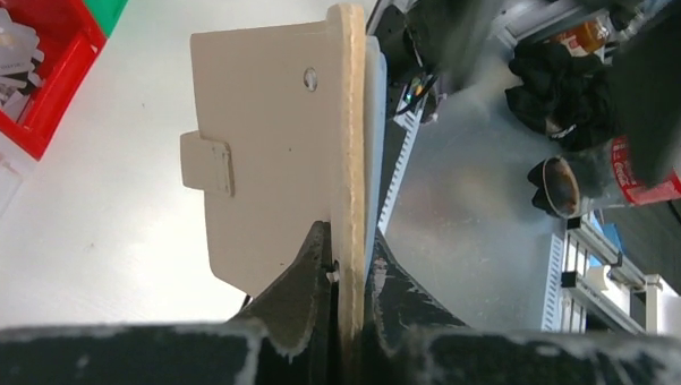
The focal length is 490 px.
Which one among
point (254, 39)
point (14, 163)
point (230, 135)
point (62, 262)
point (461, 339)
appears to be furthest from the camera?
point (62, 262)

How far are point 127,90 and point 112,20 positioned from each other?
61mm

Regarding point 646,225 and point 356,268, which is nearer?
point 356,268

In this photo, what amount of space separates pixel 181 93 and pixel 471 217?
1.431 feet

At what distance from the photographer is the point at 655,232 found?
3.25 metres

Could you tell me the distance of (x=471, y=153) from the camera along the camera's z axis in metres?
0.74

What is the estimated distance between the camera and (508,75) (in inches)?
33.89

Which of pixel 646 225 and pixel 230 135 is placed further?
pixel 646 225

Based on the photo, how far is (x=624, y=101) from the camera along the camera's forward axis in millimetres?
170

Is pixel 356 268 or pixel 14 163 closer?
pixel 356 268

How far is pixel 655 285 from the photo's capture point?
3.139 feet

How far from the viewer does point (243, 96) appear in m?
0.15

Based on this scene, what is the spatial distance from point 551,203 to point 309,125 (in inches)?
29.07

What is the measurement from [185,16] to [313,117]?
0.43 meters

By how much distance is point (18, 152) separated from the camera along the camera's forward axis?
34.5cm

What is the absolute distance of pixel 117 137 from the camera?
432 millimetres

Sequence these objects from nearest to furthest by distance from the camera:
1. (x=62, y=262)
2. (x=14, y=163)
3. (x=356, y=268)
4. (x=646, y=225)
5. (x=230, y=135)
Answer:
(x=356, y=268), (x=230, y=135), (x=14, y=163), (x=62, y=262), (x=646, y=225)

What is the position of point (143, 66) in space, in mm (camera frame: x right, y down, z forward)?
(-185, -119, 459)

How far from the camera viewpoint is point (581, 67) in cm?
86.1

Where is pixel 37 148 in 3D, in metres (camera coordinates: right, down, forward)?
(-0.221, -0.032, 0.360)

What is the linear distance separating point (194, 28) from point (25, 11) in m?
0.15

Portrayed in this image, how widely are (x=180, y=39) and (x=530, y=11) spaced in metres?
0.64

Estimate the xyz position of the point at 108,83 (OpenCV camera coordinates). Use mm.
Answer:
(-207, -98, 437)
